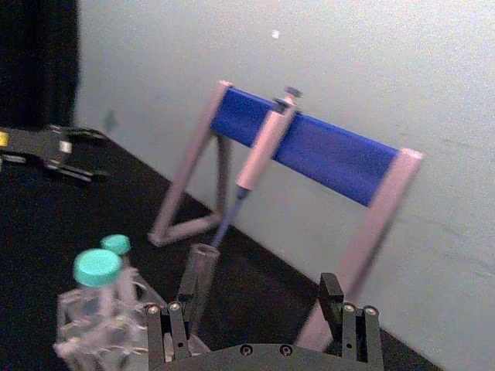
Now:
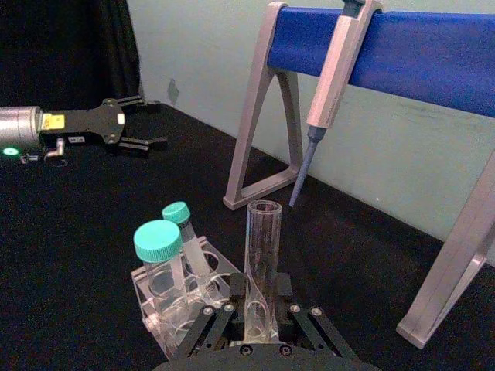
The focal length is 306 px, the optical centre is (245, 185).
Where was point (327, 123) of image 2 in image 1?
[253, 186]
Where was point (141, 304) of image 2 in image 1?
[62, 328]
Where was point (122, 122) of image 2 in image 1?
[67, 150]
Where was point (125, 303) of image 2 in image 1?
[38, 328]
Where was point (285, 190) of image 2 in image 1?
[207, 234]
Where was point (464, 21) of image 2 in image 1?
[349, 137]
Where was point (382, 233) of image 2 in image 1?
[283, 281]
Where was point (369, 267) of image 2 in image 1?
[270, 309]
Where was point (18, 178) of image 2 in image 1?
out of view
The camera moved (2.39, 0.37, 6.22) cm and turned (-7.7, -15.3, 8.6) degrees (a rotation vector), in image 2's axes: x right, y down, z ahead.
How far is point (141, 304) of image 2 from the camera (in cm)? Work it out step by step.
Match in image 1: (62, 328)
Lens distortion: small
Corrected for the turn = (62, 328) rotated by (7.7, 15.3, -8.6) degrees = (182, 285)
Disparity in x = 182 − 141 = 41 px
Pixels from centre = 182 − 245 = -63 px
Depth = (focal length × move right − pixels from centre × move ahead) ÷ disparity = (306 × 2.39 − (-63) × 6.22) ÷ 41 = (731.34 − (-391.86)) ÷ 41 = 1123.2 ÷ 41 = 27.4 cm
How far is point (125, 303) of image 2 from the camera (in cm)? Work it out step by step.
Match in image 1: (38, 328)
Lens distortion: small
Corrected for the turn = (38, 328) rotated by (7.7, 15.3, -8.6) degrees = (164, 286)
Disparity in x = 164 − 125 = 39 px
Pixels from centre = 164 − 245 = -81 px
Depth = (focal length × move right − pixels from centre × move ahead) ÷ disparity = (306 × 2.39 − (-81) × 6.22) ÷ 39 = (731.34 − (-503.82)) ÷ 39 = 1235.16 ÷ 39 = 31.7 cm
